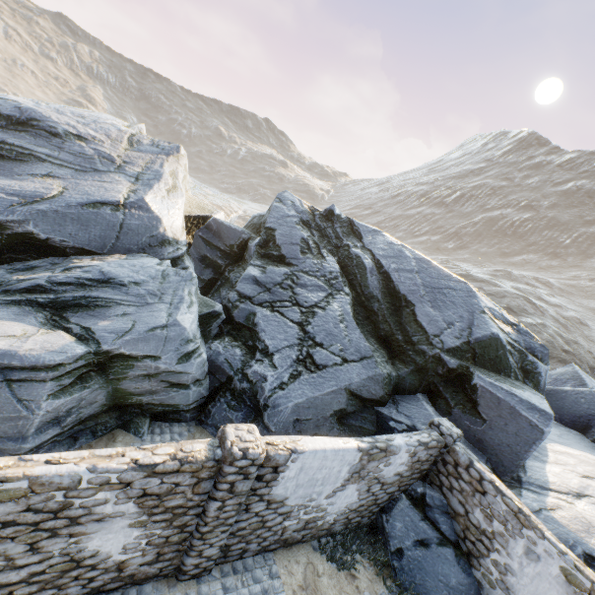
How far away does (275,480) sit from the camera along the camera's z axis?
19.3ft

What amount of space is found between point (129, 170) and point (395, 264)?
11986mm

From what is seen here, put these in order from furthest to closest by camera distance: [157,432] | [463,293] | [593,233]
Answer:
1. [593,233]
2. [463,293]
3. [157,432]

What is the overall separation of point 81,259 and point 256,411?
24.6 ft

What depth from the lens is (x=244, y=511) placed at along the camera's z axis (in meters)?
5.91

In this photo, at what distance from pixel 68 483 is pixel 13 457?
0.75m

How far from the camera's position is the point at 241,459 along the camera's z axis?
5.06 m

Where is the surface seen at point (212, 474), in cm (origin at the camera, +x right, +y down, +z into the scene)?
(-139, 289, 510)

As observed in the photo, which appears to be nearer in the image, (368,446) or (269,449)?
(269,449)

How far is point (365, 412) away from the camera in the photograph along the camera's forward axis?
1011 centimetres

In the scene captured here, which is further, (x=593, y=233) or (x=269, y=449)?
(x=593, y=233)

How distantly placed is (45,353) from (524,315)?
35768 millimetres

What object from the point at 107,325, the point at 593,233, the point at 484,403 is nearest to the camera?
the point at 107,325

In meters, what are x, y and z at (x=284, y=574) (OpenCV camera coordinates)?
(-0.28, 5.94, 6.62)

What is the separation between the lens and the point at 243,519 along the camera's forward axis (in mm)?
6004

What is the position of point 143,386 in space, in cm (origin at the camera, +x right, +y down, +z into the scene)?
(-406, 236, 832)

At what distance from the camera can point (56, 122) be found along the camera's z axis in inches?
538

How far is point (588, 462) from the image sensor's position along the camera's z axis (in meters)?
10.4

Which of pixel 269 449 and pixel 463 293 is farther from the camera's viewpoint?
pixel 463 293

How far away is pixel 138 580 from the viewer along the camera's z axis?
18.2 feet

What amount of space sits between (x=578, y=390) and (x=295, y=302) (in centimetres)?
1321

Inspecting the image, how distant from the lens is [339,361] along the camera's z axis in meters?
9.63

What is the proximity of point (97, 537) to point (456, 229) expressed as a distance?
262 feet
